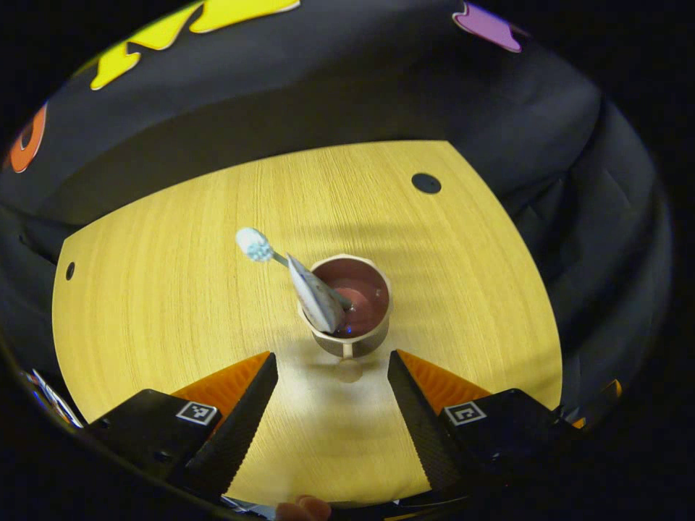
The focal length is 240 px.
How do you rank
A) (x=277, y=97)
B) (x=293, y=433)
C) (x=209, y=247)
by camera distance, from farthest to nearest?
(x=209, y=247) → (x=277, y=97) → (x=293, y=433)

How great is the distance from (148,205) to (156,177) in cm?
8.7

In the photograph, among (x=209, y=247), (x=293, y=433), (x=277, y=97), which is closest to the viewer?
(x=293, y=433)

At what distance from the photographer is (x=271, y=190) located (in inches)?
14.47

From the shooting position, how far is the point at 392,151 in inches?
15.74

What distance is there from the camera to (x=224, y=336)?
289 millimetres

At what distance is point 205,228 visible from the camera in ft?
1.148

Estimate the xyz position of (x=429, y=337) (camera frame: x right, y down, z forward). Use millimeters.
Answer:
(113, 118, 286)

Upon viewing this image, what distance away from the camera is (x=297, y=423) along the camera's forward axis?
0.733 feet

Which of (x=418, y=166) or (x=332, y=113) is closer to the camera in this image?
(x=332, y=113)

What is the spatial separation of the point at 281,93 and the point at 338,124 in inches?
4.63

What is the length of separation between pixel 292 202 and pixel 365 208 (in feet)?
0.389

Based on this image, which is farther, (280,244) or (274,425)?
(280,244)

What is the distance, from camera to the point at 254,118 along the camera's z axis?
0.289 metres

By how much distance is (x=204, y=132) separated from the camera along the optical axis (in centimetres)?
28.4

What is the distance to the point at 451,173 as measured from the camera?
0.392 meters

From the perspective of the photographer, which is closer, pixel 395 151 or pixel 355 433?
pixel 355 433

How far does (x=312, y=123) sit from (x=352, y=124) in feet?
0.229

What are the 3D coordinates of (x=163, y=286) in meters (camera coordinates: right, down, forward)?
(-0.333, 0.052, 0.320)

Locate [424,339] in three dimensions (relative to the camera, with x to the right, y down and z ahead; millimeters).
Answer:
(106, 121, 285)

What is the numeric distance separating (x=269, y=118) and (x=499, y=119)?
0.424 meters

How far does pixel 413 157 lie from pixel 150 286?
22.92 inches

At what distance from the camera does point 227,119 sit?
276mm
